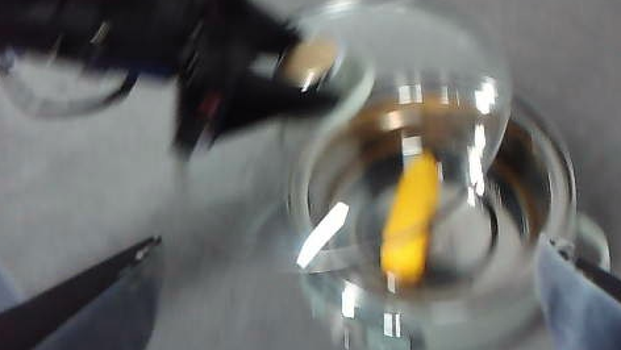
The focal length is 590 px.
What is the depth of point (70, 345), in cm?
9.3
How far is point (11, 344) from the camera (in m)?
0.082
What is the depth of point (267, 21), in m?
0.423
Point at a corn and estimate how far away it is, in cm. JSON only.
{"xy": [411, 217], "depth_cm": 53.3}
